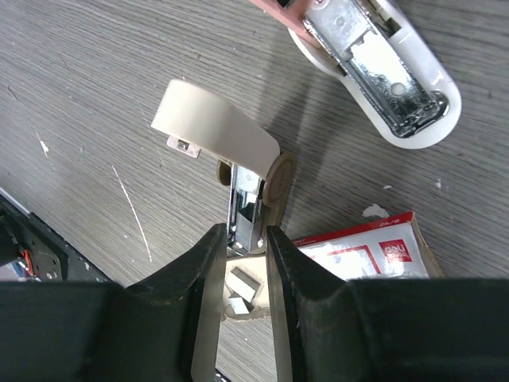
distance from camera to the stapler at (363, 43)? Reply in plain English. The depth is 0.100 m.
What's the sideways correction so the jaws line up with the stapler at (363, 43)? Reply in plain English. For the stapler at (363, 43): 0.038 m to the right.
